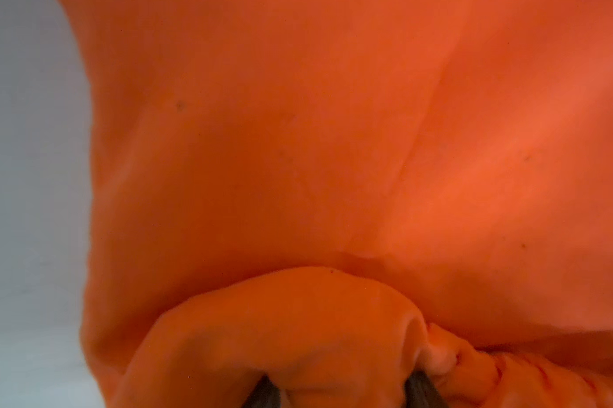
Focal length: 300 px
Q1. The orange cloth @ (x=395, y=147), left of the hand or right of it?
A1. right

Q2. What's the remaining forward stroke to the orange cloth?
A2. 1.3 cm

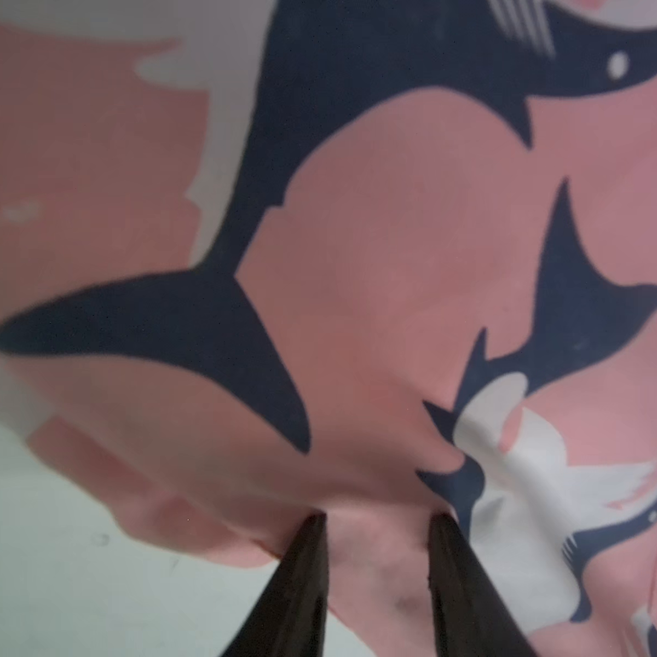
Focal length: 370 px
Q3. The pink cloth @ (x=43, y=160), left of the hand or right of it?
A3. left

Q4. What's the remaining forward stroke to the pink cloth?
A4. 0.8 cm

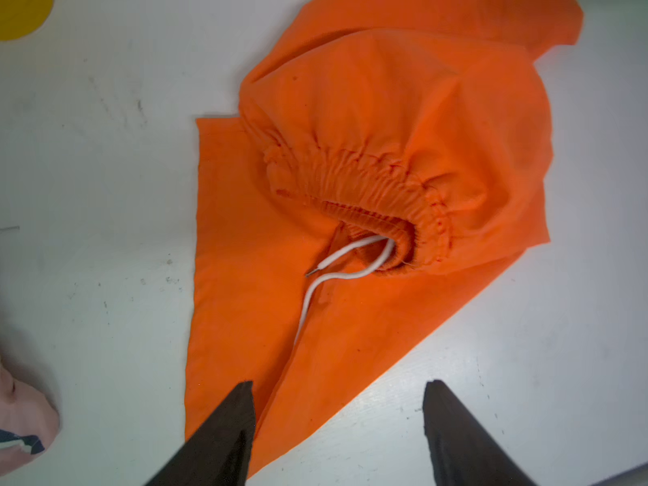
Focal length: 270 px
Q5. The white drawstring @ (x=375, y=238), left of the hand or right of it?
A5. right

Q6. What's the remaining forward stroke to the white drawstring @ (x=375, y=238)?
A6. 15.1 cm

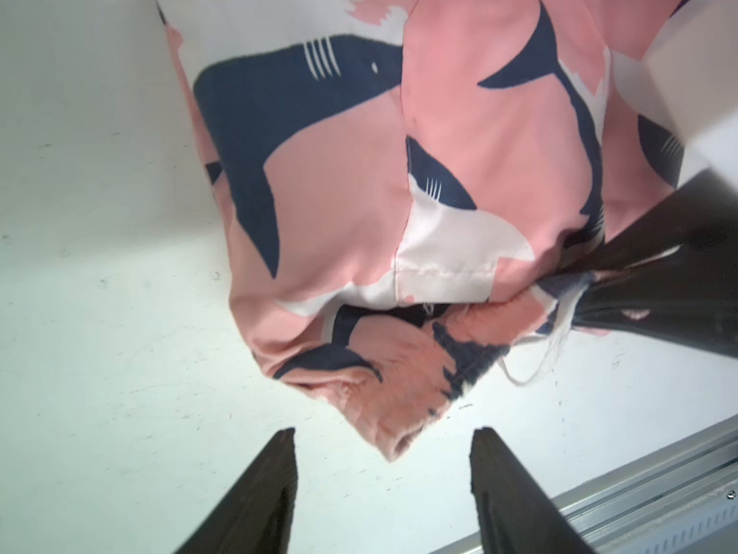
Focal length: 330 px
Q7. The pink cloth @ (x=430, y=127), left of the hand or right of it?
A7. right

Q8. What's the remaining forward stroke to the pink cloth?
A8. 7.6 cm

